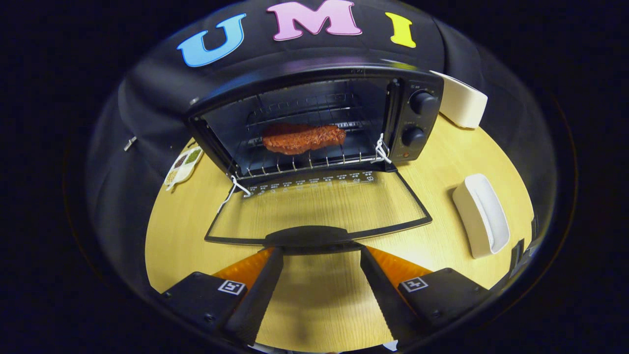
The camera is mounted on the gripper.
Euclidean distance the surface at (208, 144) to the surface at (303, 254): 0.216 m
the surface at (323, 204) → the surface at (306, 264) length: 0.101 m
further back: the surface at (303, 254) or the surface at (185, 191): the surface at (185, 191)
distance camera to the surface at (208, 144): 0.180 m
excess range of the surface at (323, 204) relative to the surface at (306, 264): 0.051 m
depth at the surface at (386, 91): 0.147 m
